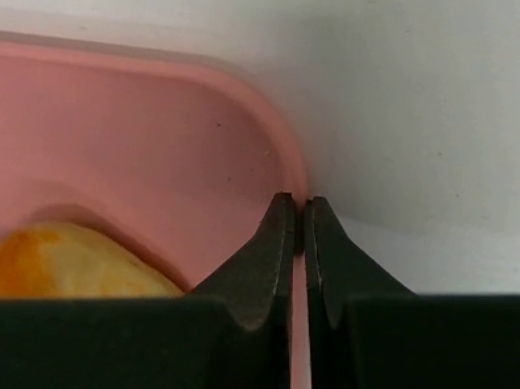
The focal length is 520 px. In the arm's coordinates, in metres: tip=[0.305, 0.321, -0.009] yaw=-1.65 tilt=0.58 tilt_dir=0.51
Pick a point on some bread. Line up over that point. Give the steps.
Bread: pixel (46, 259)
Going straight down, the gripper lands at: (309, 193)
Offset right in the picture ≈ -0.073 m
Offset up in the picture ≈ -0.019 m
Picture right, in the arm's axes = (cos(yaw), sin(yaw)) = (cos(-1.65), sin(-1.65)) = (-0.079, -0.997)
Picture up, in the arm's axes = (-sin(yaw), cos(yaw)) = (0.997, -0.079)
Move = offset right * picture right + offset up * picture up = -0.073 * (-0.079, -0.997) + (-0.019) * (0.997, -0.079) = (-0.013, 0.074) m
New position = tip + move = (0.305, 0.321) + (-0.013, 0.074) = (0.292, 0.395) m
Distance to move = sqrt((-0.013)^2 + 0.074^2) = 0.075 m
Already lined up (within 0.02 m)? 0.075 >= 0.02, so no
